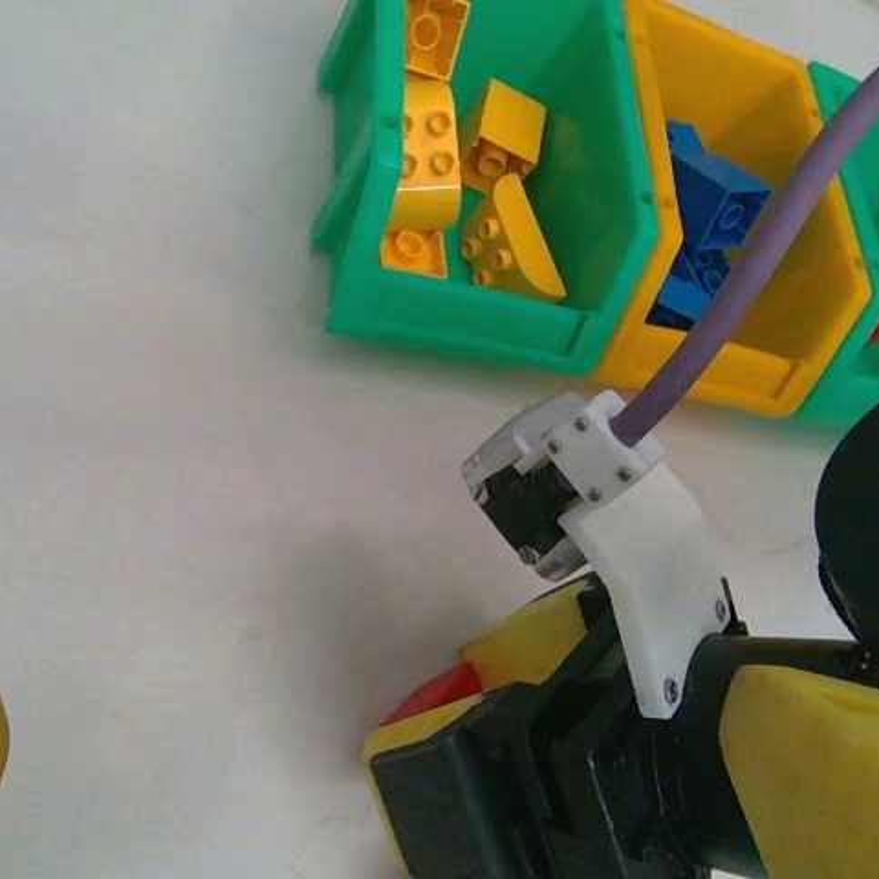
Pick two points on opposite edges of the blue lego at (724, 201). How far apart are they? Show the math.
Real span ≈ 4.5 cm
Edges: (718, 156), (730, 247)
Span in the image = sqrt((730 - 718)^2 + (247 - 156)^2) = 92 px
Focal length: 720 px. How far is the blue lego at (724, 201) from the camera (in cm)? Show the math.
Distance = focal length * real span / span in the image = 720 * 4.5 / 92 = 35.2 cm
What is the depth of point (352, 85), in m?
0.321
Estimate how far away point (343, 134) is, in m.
0.324
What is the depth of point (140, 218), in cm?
28.9
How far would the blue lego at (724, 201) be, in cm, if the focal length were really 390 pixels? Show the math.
Distance = focal length * real span / span in the image = 390 * 4.5 / 92 = 19.1 cm
